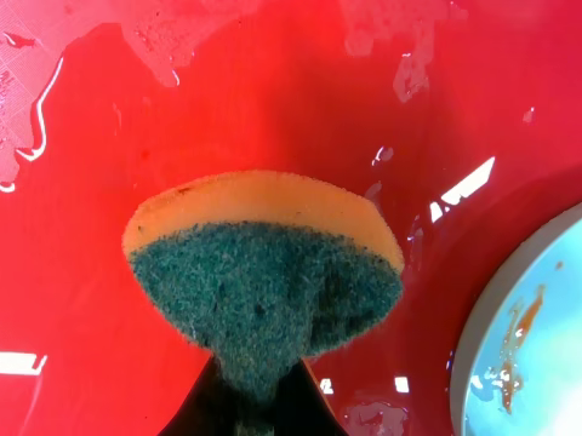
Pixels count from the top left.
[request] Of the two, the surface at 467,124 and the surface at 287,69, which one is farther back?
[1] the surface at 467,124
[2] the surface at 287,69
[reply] 1
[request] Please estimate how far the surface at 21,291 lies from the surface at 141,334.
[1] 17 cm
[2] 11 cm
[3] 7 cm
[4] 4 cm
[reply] 4
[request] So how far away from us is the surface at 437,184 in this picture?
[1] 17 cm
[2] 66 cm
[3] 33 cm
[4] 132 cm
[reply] 1
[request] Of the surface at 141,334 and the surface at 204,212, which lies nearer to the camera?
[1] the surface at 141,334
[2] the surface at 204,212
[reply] 2
